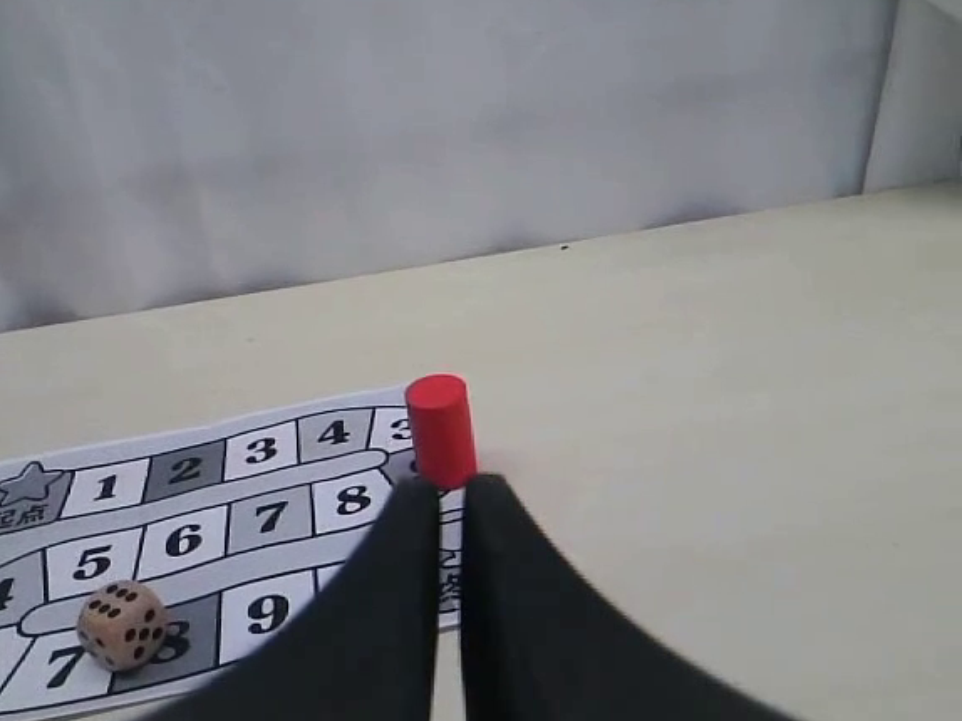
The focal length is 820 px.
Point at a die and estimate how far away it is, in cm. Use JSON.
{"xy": [121, 622], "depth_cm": 36.2}
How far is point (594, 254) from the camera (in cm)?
70.4
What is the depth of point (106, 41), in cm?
60.8
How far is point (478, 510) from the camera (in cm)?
10.3
